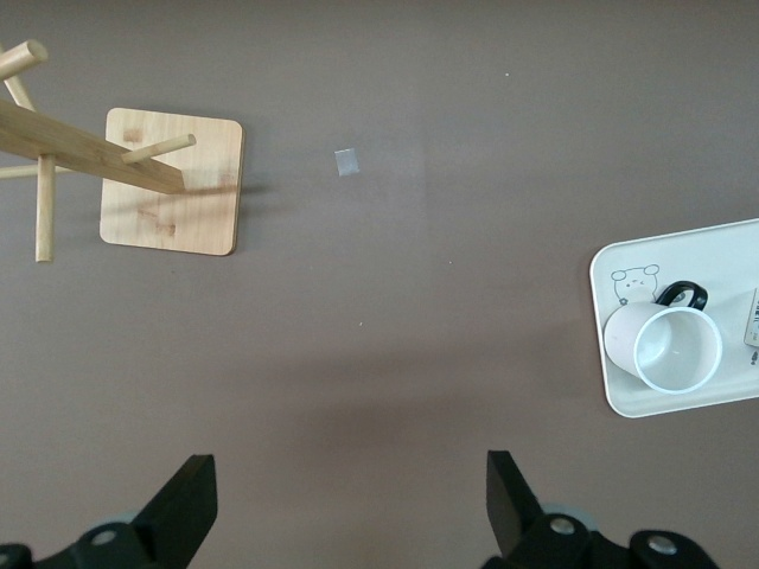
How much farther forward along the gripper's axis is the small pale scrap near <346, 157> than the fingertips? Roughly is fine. 40 centimeters
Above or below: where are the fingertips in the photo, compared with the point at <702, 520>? Above
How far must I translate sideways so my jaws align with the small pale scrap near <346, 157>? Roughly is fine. Left 3 centimeters
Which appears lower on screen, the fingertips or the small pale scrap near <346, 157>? The fingertips
